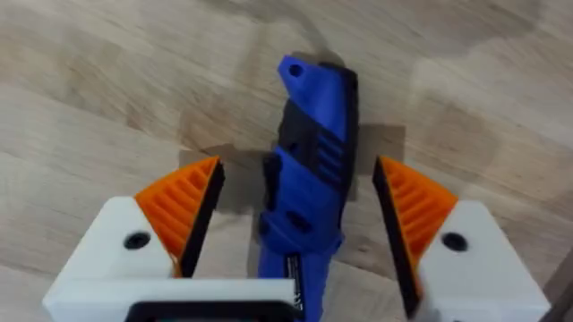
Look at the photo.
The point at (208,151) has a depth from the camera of 21 cm.
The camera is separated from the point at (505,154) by 22 cm.
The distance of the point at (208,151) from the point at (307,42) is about 9 cm.
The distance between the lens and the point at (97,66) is 20 cm.
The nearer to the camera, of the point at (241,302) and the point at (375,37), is the point at (241,302).
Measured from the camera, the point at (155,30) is 19 cm away.
